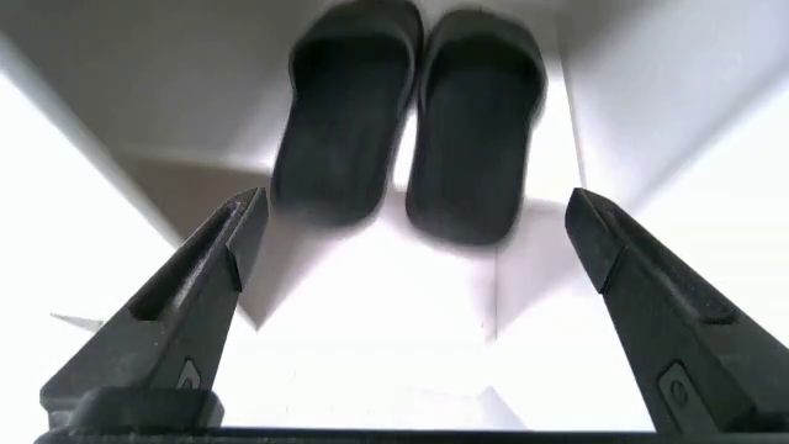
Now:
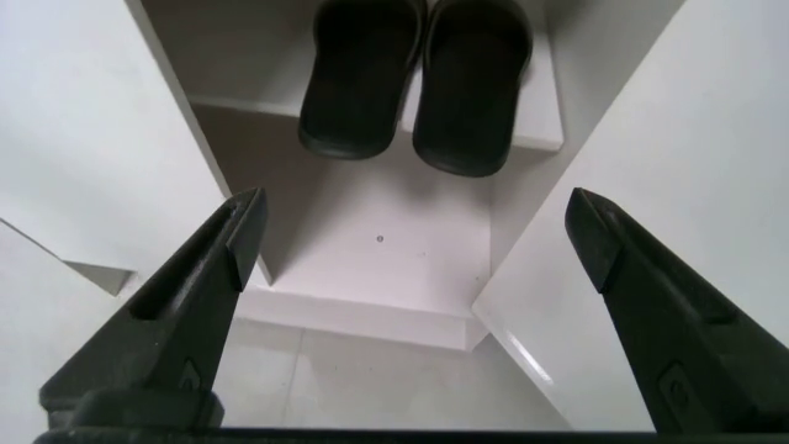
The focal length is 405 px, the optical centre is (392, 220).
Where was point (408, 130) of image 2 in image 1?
[401, 189]
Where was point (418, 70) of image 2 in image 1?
[412, 116]
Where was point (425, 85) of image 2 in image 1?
[421, 134]
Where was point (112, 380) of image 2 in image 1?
on the gripper
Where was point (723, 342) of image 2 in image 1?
on the gripper
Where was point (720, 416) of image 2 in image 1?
on the gripper
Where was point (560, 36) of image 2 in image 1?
[576, 70]
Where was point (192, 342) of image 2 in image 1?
on the gripper
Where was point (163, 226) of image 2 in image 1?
[125, 285]
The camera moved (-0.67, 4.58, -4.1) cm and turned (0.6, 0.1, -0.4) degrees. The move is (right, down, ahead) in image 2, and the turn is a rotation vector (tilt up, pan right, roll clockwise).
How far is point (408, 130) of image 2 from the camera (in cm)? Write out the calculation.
Match in image 1: (401, 189)
Lens distortion: small
With the camera's turn undone = (401, 189) rotated by (-0.6, -0.1, 0.4) degrees = (400, 193)
Parallax in y = 193 - 130 = 63 px
Pixels from centre = 193 - 220 = -27 px
Depth = (focal length · move down - pixels from centre · move ahead) / parallax = (405 · 4.58 - (-27) · (-4.1)) / 63 = (1854.9 - 110.7) / 63 = 1744.2 / 63 = 27.7 cm
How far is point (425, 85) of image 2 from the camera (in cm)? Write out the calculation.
Match in image 1: (421, 134)
Lens distortion: small
With the camera's turn undone = (421, 134) rotated by (-0.6, -0.1, 0.4) degrees = (421, 139)
Parallax in y = 139 - 85 = 54 px
Pixels from centre = 139 - 220 = -81 px
Depth = (focal length · move down - pixels from centre · move ahead) / parallax = (405 · 4.58 - (-81) · (-4.1)) / 54 = (1854.9 - 332.1) / 54 = 1522.8 / 54 = 28.2 cm
